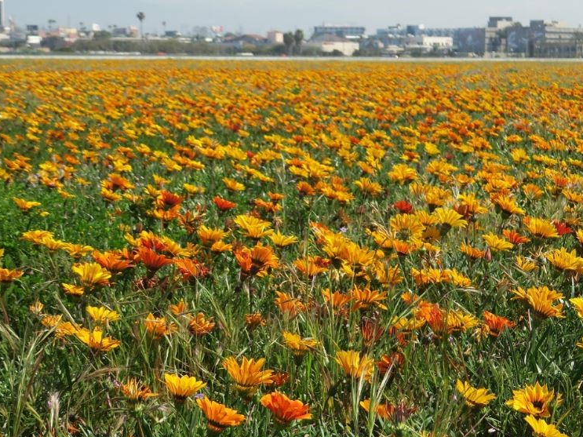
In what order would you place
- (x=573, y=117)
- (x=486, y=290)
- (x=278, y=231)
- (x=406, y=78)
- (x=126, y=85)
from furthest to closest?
(x=406, y=78), (x=126, y=85), (x=573, y=117), (x=278, y=231), (x=486, y=290)

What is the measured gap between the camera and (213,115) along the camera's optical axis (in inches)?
330

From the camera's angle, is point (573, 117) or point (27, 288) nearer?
point (27, 288)

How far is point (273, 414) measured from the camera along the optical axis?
1.54m

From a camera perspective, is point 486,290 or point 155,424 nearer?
point 155,424

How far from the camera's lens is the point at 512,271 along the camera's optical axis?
3.03m

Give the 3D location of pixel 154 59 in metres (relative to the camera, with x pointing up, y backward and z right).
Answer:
(6.85, -38.96, -5.79)

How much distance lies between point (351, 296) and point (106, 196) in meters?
1.84

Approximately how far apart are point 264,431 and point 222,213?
6.57 ft

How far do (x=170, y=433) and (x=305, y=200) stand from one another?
2.60 m

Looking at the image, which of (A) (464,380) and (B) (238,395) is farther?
(A) (464,380)

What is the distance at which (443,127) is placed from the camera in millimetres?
6364

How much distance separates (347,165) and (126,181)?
180 cm

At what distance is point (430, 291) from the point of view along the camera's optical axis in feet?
9.45

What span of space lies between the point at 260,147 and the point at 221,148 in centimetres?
173

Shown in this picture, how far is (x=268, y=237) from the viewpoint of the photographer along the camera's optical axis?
10.5 feet

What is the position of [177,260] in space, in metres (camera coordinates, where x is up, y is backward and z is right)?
(-0.12, -2.55, -0.32)

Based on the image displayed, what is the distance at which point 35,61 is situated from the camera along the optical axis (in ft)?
106

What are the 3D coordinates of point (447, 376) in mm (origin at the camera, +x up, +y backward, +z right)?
(-427, -2285, 421)

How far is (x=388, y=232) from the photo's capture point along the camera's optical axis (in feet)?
9.81

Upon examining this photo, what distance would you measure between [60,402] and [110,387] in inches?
5.0

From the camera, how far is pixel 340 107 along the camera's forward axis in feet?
29.8

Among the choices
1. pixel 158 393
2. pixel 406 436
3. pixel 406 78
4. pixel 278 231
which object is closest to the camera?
pixel 406 436
